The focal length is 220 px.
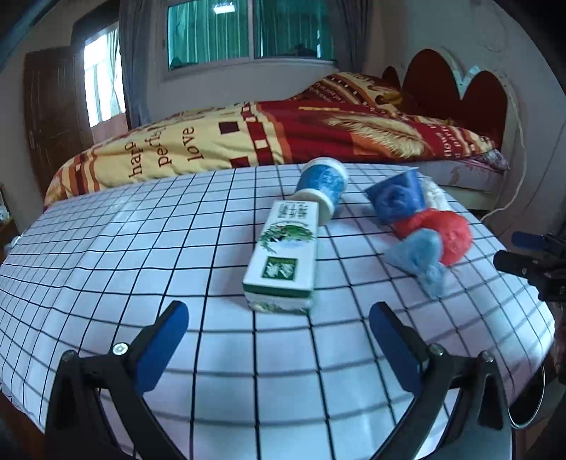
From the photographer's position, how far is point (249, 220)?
0.29 metres

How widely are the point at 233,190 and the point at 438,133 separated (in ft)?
2.19

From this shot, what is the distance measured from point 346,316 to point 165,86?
218.1 centimetres

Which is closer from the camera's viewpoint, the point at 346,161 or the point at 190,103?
the point at 346,161

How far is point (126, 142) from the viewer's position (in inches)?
17.60

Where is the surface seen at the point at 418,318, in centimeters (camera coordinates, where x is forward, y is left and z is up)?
(15.5, -12.7, -7.0)

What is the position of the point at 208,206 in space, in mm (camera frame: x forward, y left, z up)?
(328, 108, 55)

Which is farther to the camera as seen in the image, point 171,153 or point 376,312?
point 171,153

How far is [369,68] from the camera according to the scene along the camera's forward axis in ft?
4.49

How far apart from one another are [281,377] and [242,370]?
2.8cm

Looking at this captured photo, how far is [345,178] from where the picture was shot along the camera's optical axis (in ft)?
0.91

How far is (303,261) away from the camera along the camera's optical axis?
17.1cm

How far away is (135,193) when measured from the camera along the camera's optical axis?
0.40 m

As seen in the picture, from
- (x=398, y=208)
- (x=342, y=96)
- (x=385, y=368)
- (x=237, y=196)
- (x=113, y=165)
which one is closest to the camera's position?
(x=385, y=368)

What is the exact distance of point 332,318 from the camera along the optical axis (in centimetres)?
16.8

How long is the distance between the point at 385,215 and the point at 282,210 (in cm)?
12.4

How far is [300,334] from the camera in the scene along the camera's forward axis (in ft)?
0.52

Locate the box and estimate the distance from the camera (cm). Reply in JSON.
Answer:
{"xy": [285, 255], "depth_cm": 17.8}
